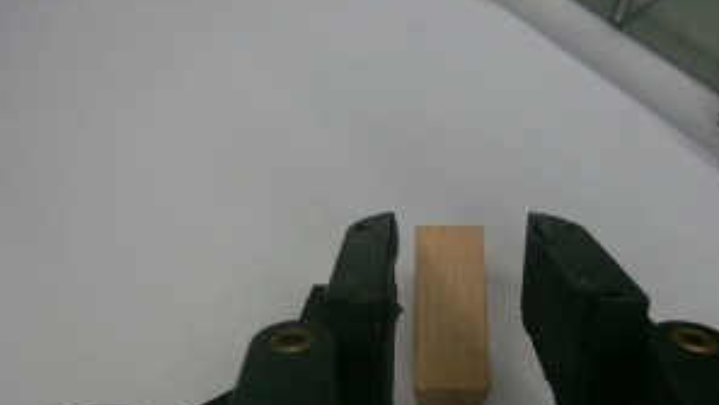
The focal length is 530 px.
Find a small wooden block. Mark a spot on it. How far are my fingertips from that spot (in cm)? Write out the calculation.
Where the fingertips would meet: pixel (457, 255), depth ≈ 11.2 cm
Small wooden block: pixel (449, 314), depth ≈ 10.7 cm
Ahead = object depth - fingertip depth = 10.7 - 11.2 = -0.5 cm
Right of the fingertips ≈ -0.2 cm
Down from the fingertips ≈ 1.2 cm
Distance = √(ahead² + right² + down²) = √((-0.5)² + (-0.2)² + 1.2²) = 1.3 cm
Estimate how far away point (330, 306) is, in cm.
7.2
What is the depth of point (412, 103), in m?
0.165
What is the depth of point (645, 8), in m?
0.165
